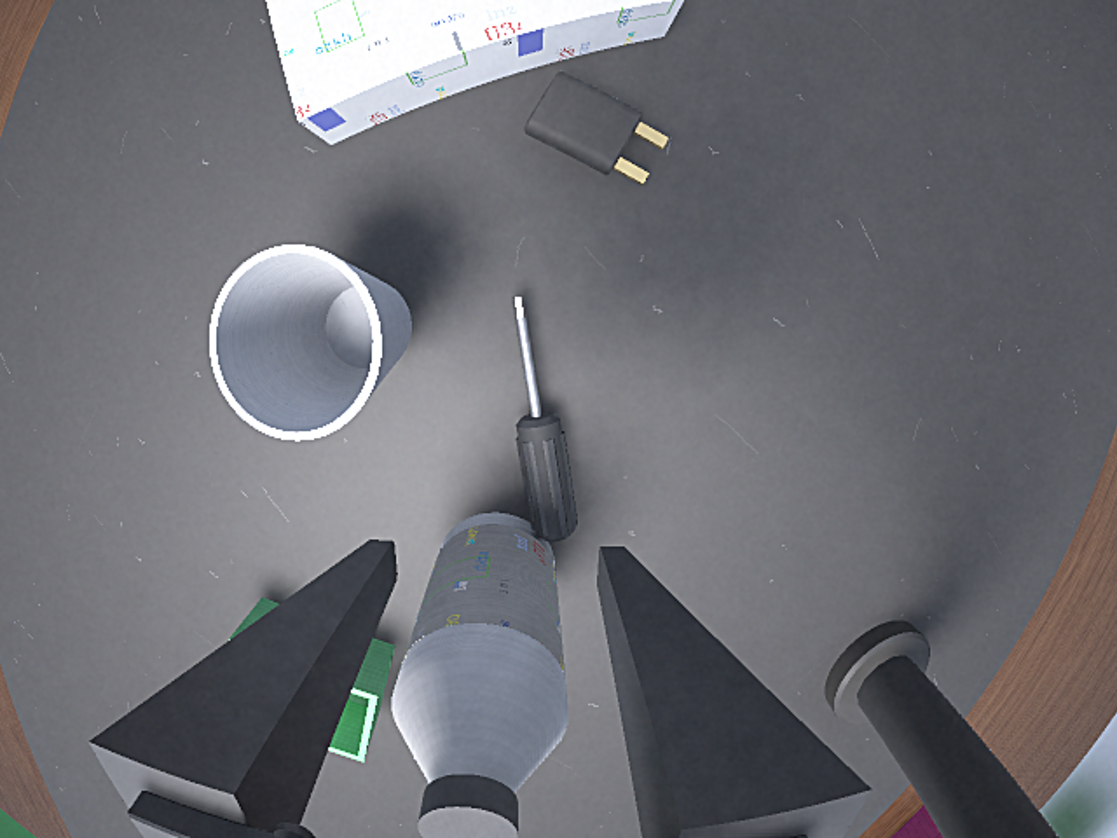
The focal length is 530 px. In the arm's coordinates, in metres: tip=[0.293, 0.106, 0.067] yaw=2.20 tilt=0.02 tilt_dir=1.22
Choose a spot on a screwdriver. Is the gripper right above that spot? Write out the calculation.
Screwdriver: pixel (543, 453)
Where the gripper would land: (511, 436)
Offset right in the image ≈ 0.016 m
Offset up in the image ≈ -0.002 m
Image right, in the arm's axes = (cos(yaw), sin(yaw)) = (cos(2.20), sin(2.20)) = (-0.589, 0.808)
Image up, in the arm's axes = (-sin(yaw), cos(yaw)) = (-0.808, -0.589)
Move = offset right × image right + offset up × image up = 0.016 × (-0.589, 0.808) + (-0.002) × (-0.808, -0.589) = (-0.008, 0.014) m
Target = tip + move = (0.293, 0.106) + (-0.008, 0.014) = (0.285, 0.120) m
Distance to move = √((-0.008)² + 0.014²) = 0.016 m
Lined up (within 0.02 m)? 0.016 < 0.02, so yes
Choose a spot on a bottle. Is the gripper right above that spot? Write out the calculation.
Bottle: pixel (484, 676)
Where the gripper would land: (511, 436)
Offset right in the image ≈ -0.005 m
Offset up in the image ≈ -0.048 m
Image right, in the arm's axes = (cos(yaw), sin(yaw)) = (cos(2.20), sin(2.20)) = (-0.589, 0.808)
Image up, in the arm's axes = (-sin(yaw), cos(yaw)) = (-0.808, -0.589)
Move = offset right × image right + offset up × image up = -0.005 × (-0.589, 0.808) + (-0.048) × (-0.808, -0.589) = (0.042, 0.024) m
Target = tip + move = (0.293, 0.106) + (0.042, 0.024) = (0.335, 0.130) m
Distance to move = √(0.042² + 0.024²) = 0.048 m
Lined up (within 0.02 m)? 0.048 ≥ 0.02, so no
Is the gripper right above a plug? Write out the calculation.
Plug: pixel (590, 126)
Where the gripper would land: (511, 436)
Offset right in the image ≈ 0.036 m
Offset up in the image ≈ 0.156 m
Image right, in the arm's axes = (cos(yaw), sin(yaw)) = (cos(2.20), sin(2.20)) = (-0.589, 0.808)
Image up, in the arm's axes = (-sin(yaw), cos(yaw)) = (-0.808, -0.589)
Move = offset right × image right + offset up × image up = 0.036 × (-0.589, 0.808) + 0.156 × (-0.808, -0.589) = (-0.147, -0.063) m
Target = tip + move = (0.293, 0.106) + (-0.147, -0.063) = (0.146, 0.043) m
Distance to move = √((-0.147)² + (-0.063)²) = 0.160 m
Lined up (within 0.02 m)? 0.160 ≥ 0.02, so no
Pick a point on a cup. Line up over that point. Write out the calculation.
Cup: pixel (304, 341)
Where the gripper would land: (511, 436)
Offset right in the image ≈ -0.099 m
Offset up in the image ≈ 0.052 m
Image right, in the arm's axes = (cos(yaw), sin(yaw)) = (cos(2.20), sin(2.20)) = (-0.589, 0.808)
Image up, in the arm's axes = (-sin(yaw), cos(yaw)) = (-0.808, -0.589)
Move = offset right × image right + offset up × image up = -0.099 × (-0.589, 0.808) + 0.052 × (-0.808, -0.589) = (0.016, -0.111) m
Target = tip + move = (0.293, 0.106) + (0.016, -0.111) = (0.309, -0.005) m
Distance to move = √(0.016² + (-0.111)²) = 0.112 m
Lined up already (within 0.02 m)? 0.112 ≥ 0.02, so no
